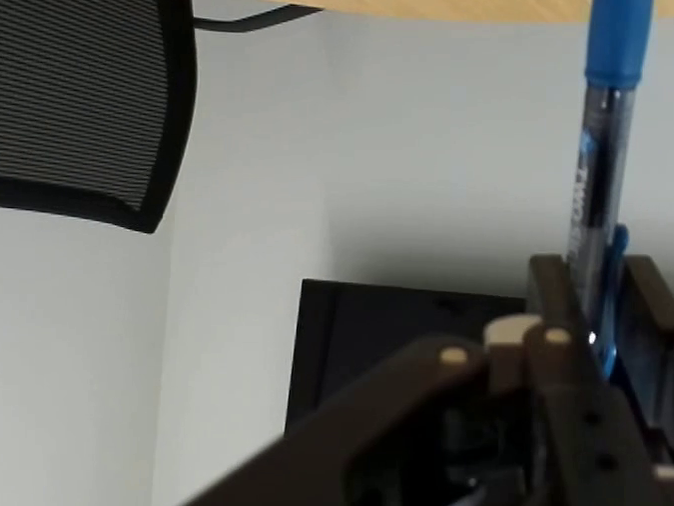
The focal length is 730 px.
**Report the depth value at the spot at (54, 448). Answer in a sentence.**
The picture puts the spot at (54, 448) at a depth of 162.4 cm.

**Report the depth value at the spot at (589, 227). Answer in a sentence.**
The picture puts the spot at (589, 227) at a depth of 14.3 cm.

**Report the depth value at the spot at (14, 278). Answer in a sentence.**
The picture puts the spot at (14, 278) at a depth of 151.4 cm.

**Report the depth value at the spot at (99, 451). Answer in a sentence.**
The picture puts the spot at (99, 451) at a depth of 172.0 cm.

**Report the depth value at the spot at (632, 19). Answer in a sentence.**
The picture puts the spot at (632, 19) at a depth of 12.6 cm.

